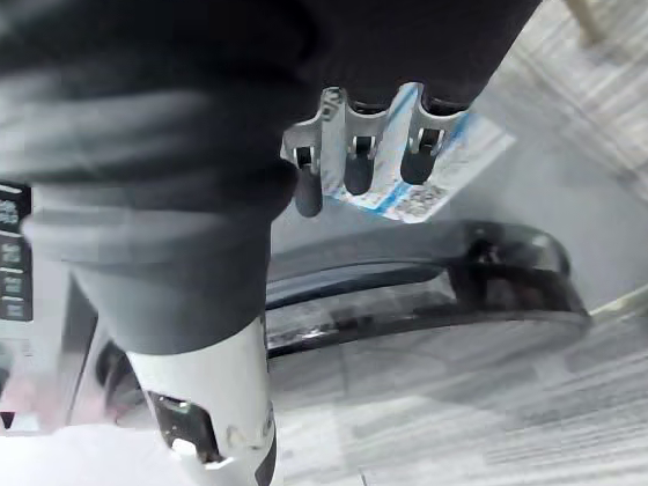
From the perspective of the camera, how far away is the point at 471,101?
10.6 centimetres

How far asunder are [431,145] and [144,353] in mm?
131

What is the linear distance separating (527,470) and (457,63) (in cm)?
74.9

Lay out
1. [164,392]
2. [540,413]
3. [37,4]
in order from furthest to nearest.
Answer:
[540,413] → [164,392] → [37,4]

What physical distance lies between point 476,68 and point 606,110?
0.687m

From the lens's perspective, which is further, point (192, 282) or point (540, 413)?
point (540, 413)

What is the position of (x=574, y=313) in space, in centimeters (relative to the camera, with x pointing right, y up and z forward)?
(18.1, -5.1, 25.7)

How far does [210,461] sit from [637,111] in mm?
750

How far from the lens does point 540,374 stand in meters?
0.610

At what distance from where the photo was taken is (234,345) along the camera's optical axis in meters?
0.065

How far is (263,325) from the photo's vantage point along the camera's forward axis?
0.239 feet

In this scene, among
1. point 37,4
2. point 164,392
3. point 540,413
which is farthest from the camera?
point 540,413

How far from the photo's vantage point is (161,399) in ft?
0.209

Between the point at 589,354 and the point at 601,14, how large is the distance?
1.870ft

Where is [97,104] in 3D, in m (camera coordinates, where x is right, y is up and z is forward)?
(-0.031, 0.019, 0.047)

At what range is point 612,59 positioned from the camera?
1.950ft

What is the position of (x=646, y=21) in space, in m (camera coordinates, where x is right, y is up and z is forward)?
(0.505, 0.348, 0.562)

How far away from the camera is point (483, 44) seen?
0.075 metres

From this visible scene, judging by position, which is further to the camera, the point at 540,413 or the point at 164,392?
the point at 540,413

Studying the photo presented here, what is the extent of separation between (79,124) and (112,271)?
2.1 centimetres

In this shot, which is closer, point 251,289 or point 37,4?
point 37,4

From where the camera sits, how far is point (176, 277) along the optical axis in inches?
2.11

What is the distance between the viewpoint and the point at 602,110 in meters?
0.596
